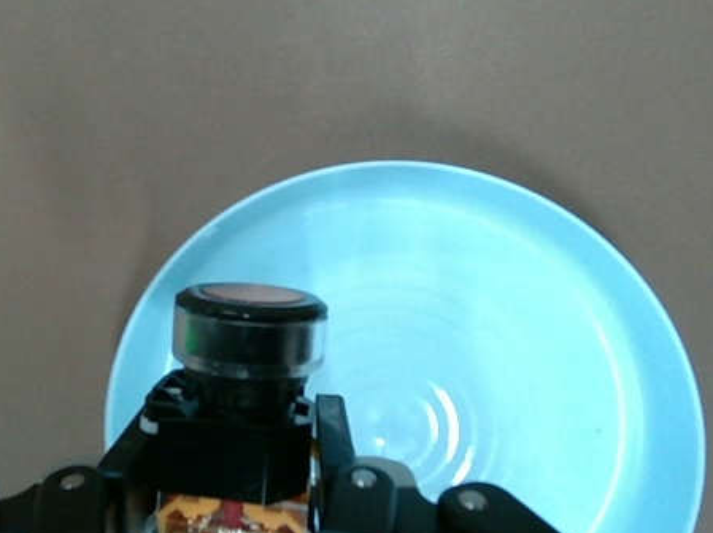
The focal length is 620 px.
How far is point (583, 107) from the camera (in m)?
0.190
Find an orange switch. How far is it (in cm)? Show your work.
Pixel: (246, 348)
Endpoints: (145, 432), (312, 443)
Size in pixels = √((312 − 145)² + (443 − 432)²) = 167 px
Real size ≈ 3.7 cm
Depth = focal length × real size / size in pixels = 620 × 3.7 / 167 = 13.7 cm
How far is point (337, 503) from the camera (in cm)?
10.9
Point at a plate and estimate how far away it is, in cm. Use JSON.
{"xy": [531, 357], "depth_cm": 19.4}
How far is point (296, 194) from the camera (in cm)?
18.9
